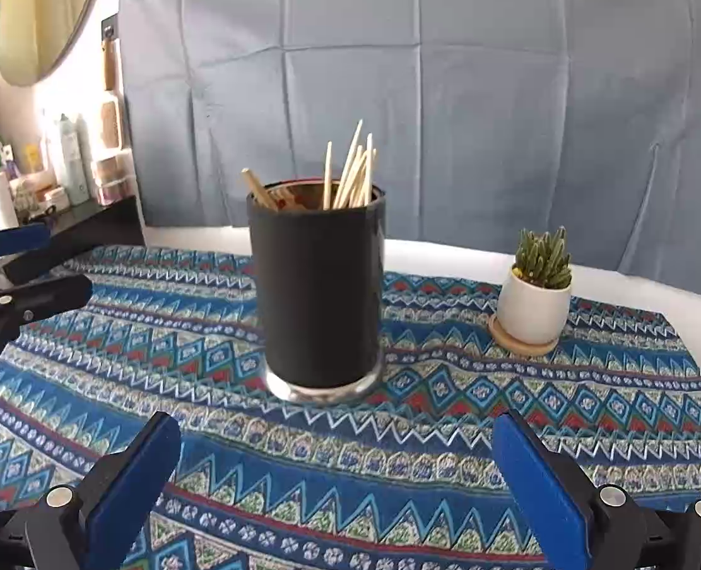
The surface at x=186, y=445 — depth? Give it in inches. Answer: About 10 inches.
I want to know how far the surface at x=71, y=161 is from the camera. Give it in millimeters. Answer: About 706 millimeters.
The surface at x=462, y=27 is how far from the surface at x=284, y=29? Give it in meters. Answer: About 0.27 meters.
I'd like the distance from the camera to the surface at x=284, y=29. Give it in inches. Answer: About 20 inches.
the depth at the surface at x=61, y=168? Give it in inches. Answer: About 28 inches.
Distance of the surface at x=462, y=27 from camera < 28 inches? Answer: Yes.
